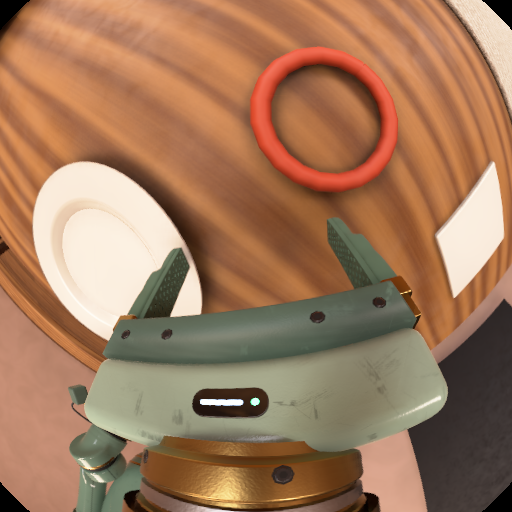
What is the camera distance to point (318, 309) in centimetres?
6.0

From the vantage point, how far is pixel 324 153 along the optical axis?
0.484 ft

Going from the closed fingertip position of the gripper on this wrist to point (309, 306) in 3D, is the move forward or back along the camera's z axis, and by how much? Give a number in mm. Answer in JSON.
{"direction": "back", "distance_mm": 90}

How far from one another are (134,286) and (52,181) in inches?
6.14

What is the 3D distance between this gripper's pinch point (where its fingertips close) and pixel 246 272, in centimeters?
5.8

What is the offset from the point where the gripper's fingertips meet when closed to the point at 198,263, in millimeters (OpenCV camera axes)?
(-56, 16, 47)

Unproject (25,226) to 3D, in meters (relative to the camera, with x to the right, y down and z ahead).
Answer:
(-0.360, -0.046, 0.172)

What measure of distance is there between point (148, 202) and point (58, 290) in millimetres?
234

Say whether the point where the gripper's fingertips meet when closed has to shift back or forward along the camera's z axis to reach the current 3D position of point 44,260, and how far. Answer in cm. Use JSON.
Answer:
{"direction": "forward", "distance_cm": 2.5}

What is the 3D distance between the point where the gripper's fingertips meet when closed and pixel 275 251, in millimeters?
45

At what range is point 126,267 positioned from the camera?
0.647 feet

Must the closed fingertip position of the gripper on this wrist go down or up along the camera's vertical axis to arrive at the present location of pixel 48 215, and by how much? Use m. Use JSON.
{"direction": "up", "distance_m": 0.038}

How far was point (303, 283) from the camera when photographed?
0.211 metres

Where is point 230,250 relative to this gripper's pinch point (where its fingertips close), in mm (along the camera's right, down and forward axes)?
(-22, 4, 40)

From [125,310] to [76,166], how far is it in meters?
0.188

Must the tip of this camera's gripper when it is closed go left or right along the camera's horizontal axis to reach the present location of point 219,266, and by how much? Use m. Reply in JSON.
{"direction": "left", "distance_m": 0.034}

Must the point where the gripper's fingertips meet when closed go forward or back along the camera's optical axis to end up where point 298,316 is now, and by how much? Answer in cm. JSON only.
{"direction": "back", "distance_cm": 9.3}

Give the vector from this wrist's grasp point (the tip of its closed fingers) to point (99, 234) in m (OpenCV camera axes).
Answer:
(-0.168, -0.014, 0.025)

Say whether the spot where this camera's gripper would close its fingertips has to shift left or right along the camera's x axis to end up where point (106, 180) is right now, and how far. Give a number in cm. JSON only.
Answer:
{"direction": "left", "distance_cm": 12.7}

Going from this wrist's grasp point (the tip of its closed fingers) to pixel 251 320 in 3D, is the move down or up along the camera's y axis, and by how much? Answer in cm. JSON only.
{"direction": "down", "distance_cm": 2.9}
